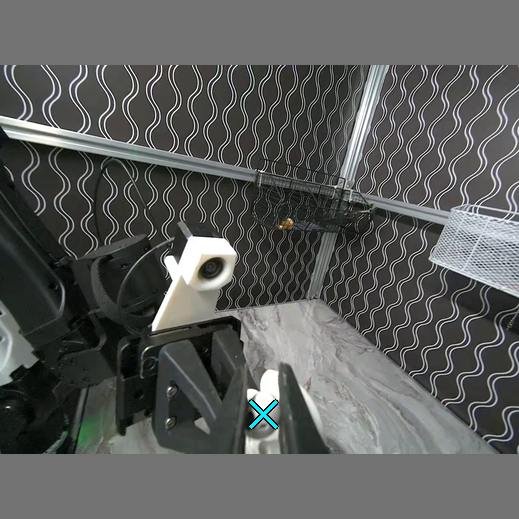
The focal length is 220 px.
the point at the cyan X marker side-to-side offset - 0.1 cm to the right
